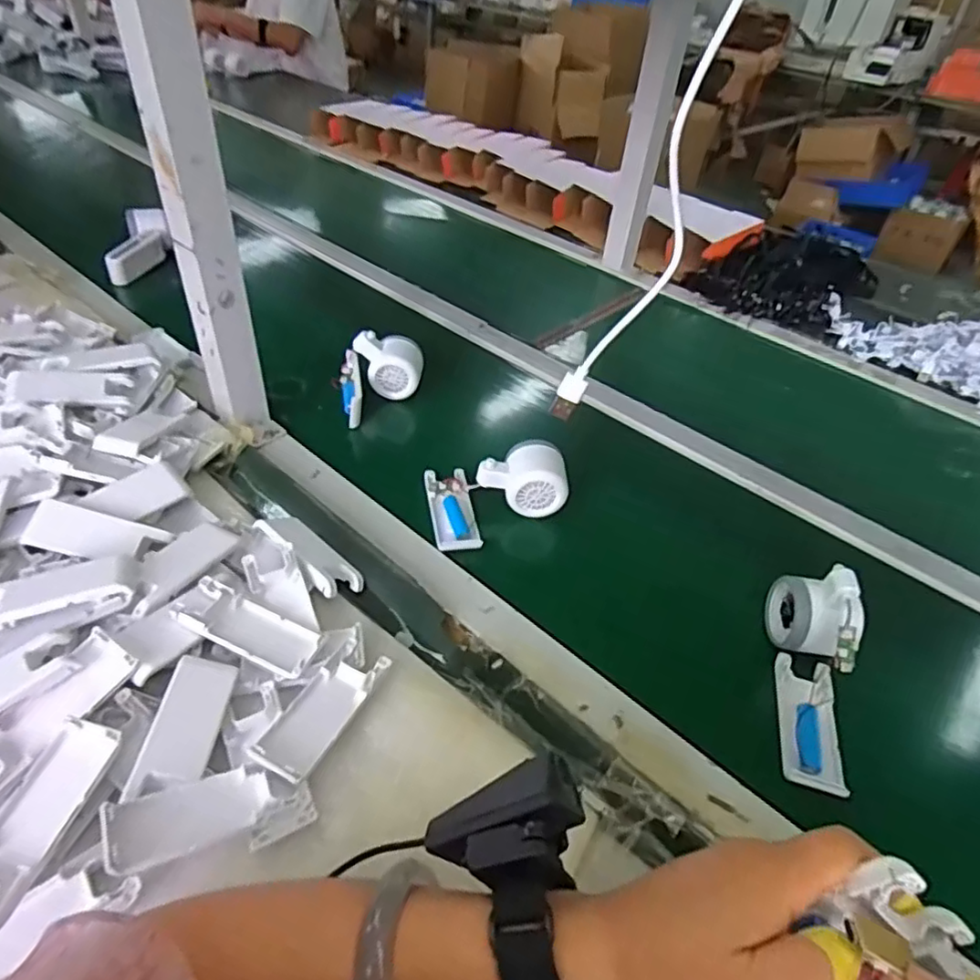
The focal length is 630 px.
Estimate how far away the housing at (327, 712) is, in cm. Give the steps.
Opposite edges: (381, 656), (273, 773)
Actual size ~ 10.5 cm
Size in pixels = sqrt((381 - 273)**2 + (773 - 656)**2) = 159 px
Depth = focal length * actual size / size in pixels = 630 * 10.5 / 159 = 41.6 cm
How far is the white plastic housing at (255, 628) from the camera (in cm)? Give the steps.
Opposite edges: (196, 588), (317, 650)
Actual size ~ 9.7 cm
Size in pixels = sqrt((317 - 196)**2 + (650 - 588)**2) = 136 px
Depth = focal length * actual size / size in pixels = 630 * 9.7 / 136 = 44.9 cm
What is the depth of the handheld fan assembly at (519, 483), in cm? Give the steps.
Opposite edges: (429, 516), (567, 476)
Actual size ~ 13.5 cm
Size in pixels = sqrt((567 - 429)**2 + (516 - 476)**2) = 144 px
Depth = focal length * actual size / size in pixels = 630 * 13.5 / 144 = 59.1 cm
